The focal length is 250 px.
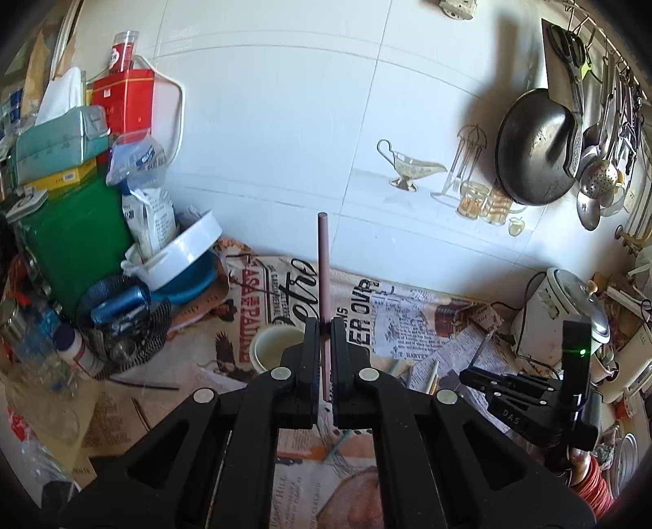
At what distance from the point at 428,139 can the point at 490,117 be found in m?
0.135

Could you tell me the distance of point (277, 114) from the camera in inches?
14.37

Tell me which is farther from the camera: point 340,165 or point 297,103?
point 340,165

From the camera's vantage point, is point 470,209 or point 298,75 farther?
point 470,209

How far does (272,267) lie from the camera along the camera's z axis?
52.4 cm

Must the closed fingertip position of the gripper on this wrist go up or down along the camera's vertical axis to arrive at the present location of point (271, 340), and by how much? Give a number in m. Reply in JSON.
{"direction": "down", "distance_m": 0.072}

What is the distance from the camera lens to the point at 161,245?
334mm

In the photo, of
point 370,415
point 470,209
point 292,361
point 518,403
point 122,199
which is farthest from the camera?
point 470,209

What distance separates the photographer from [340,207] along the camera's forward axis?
458 millimetres

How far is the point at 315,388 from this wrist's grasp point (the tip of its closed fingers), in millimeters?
54

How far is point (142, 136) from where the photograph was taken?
12.32 inches

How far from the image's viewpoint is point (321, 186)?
438mm

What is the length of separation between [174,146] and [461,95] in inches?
21.36

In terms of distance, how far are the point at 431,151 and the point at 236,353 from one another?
1.566 ft

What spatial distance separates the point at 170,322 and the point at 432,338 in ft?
1.638

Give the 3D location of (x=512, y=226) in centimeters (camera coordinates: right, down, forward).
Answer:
(40.2, -7.7, 43.2)

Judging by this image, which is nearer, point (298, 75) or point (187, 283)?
point (298, 75)

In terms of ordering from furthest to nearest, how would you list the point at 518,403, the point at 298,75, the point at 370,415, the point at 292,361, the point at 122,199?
the point at 298,75, the point at 122,199, the point at 518,403, the point at 292,361, the point at 370,415

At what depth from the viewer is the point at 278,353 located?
328 mm

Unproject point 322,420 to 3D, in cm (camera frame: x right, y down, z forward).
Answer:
(-0.7, 23.4, 31.9)

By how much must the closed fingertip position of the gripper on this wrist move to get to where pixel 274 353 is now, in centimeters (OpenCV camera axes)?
(-7.2, 9.0, 19.4)

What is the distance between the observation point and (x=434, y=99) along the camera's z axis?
0.321m

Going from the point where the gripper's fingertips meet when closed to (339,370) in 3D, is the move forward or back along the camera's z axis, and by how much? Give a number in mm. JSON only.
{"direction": "back", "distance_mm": 47}

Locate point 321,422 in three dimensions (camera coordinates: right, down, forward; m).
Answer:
(-0.007, 0.237, 0.315)

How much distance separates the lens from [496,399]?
156mm

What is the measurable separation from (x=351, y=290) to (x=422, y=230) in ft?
0.660

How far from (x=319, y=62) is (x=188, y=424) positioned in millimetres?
447
